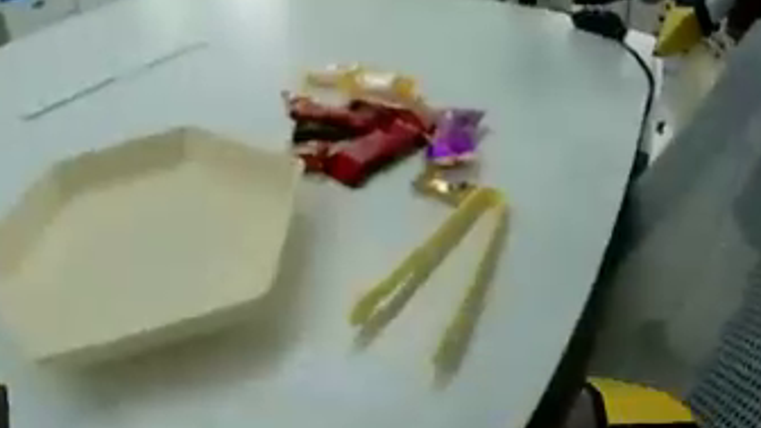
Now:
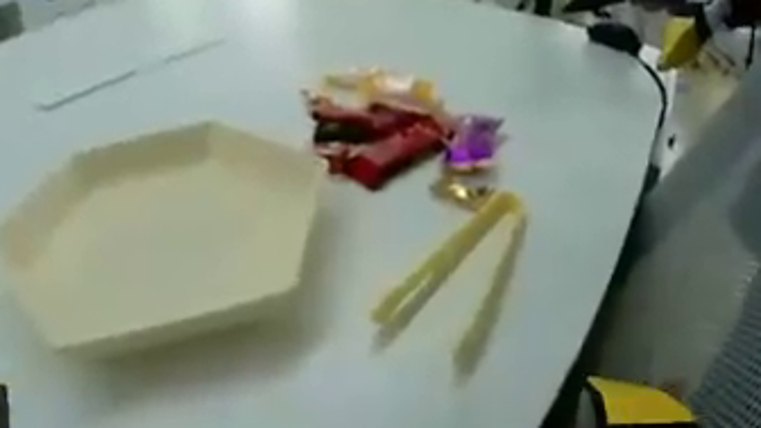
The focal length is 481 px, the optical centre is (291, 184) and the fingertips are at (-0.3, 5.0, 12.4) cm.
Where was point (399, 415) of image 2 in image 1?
[381, 417]
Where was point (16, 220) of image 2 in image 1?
[1, 230]
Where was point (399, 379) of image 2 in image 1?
[381, 380]
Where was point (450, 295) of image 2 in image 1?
[432, 294]
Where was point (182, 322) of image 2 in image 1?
[160, 329]
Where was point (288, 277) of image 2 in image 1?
[263, 281]
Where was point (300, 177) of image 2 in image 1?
[276, 178]
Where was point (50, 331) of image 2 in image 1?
[32, 342]
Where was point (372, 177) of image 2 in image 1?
[352, 175]
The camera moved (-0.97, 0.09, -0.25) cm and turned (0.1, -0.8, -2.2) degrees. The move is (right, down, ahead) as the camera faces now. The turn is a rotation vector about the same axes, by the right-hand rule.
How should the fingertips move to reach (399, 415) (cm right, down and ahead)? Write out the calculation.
Same point in image 1: (381, 417)
Lens distortion: too large to triangulate
Depth by eye ~ 19.1 cm
Right of the camera ~ 4.8 cm
Down from the camera ~ 10.2 cm
From the fingertips = (right, down, depth) - fingertips = (4.8, 10.2, 19.1) - (-0.3, 5.0, 12.4) = (5.1, 5.2, 6.7) cm
Is that point where the fingertips would close? no
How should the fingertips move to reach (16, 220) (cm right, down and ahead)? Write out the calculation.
Same point in image 1: (1, 230)
Lens distortion: too large to triangulate
Depth by eye ~ 28.2 cm
Right of the camera ~ -18.2 cm
Down from the camera ~ 2.4 cm
From the fingertips = (right, down, depth) - fingertips = (-18.2, 2.4, 28.2) - (-0.3, 5.0, 12.4) = (-17.9, -2.6, 15.8) cm
Is that point where the fingertips would close? no
